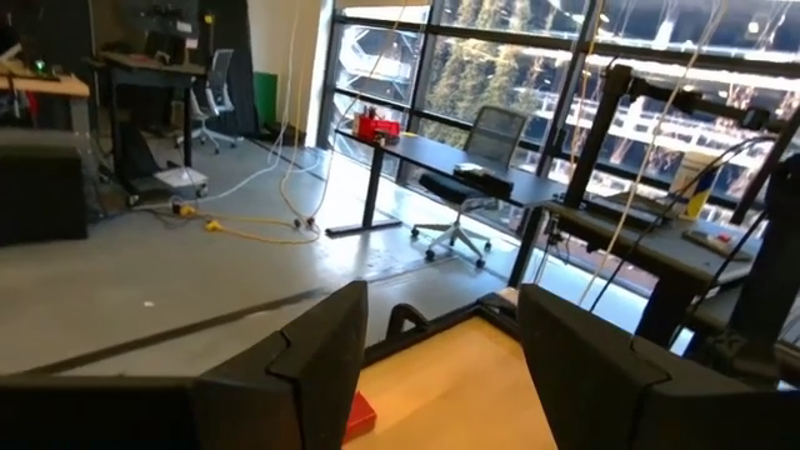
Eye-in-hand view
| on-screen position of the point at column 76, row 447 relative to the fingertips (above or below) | below |
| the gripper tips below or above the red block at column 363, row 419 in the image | above |
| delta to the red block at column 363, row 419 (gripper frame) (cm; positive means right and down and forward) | [-6.0, +32.4, +28.0] |
